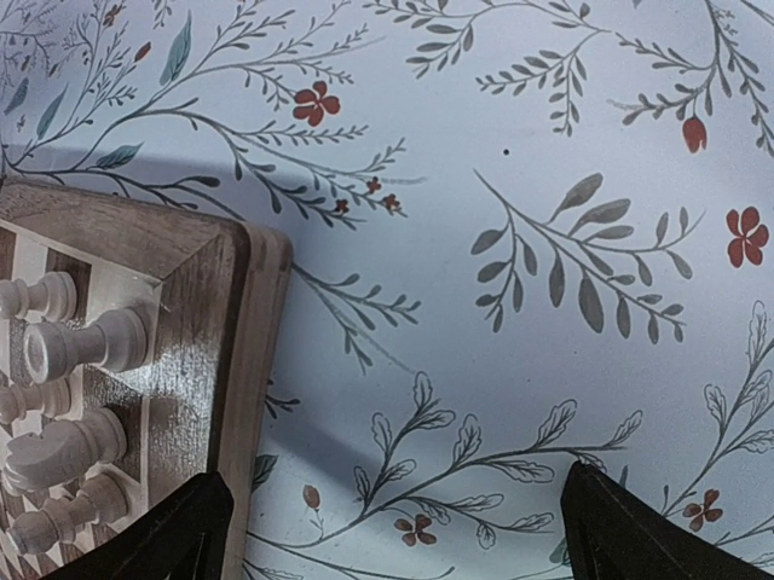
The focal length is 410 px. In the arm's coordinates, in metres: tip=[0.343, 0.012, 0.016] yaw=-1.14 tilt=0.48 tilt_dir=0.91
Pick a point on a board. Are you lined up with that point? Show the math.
Board: at (202, 278)
Going straight down, the gripper lands at: (404, 476)
Error right in the image ≈ -0.043 m
Error up in the image ≈ 0.056 m
Image right, in the arm's axes = (cos(yaw), sin(yaw)) = (cos(-1.14), sin(-1.14)) = (0.418, -0.909)
Image up, in the arm's axes = (-sin(yaw), cos(yaw)) = (0.909, 0.418)
Move = error right × image right + error up × image up = -0.043 × (0.418, -0.909) + 0.056 × (0.909, 0.418) = (0.033, 0.062) m
Goal = tip + move = (0.343, 0.012) + (0.033, 0.062) = (0.376, 0.074) m
Length of the move = √(0.033² + 0.062²) = 0.070 m
Lined up (within 0.02 m)? 0.070 ≥ 0.02, so no
